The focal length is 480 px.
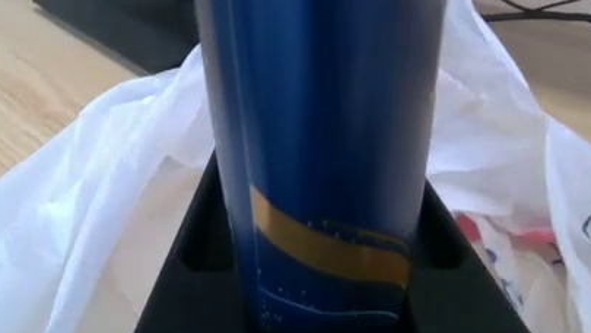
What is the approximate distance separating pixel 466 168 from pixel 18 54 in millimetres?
352

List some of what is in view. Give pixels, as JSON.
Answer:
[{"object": "shopping bag", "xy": [69, 218]}, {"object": "clamped blue tube", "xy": [315, 72]}]

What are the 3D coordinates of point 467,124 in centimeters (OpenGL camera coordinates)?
(7.2, 1.8, -20.4)

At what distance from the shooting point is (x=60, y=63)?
0.359m

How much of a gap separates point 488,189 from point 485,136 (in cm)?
2.2

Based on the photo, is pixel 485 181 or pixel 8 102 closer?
pixel 485 181

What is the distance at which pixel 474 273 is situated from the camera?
7.9 centimetres

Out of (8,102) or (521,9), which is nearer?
(8,102)

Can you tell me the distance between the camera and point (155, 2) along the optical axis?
43.0cm

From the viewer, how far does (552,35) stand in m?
0.376

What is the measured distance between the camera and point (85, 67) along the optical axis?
0.353m

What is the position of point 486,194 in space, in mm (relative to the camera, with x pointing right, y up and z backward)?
(78, -12, -200)

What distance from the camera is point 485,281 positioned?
78mm

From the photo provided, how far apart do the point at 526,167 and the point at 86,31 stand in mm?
348

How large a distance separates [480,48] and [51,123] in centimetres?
25.8

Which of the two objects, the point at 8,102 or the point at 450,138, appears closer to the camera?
the point at 450,138

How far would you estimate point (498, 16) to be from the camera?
403 mm

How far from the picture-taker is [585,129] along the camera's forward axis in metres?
0.285
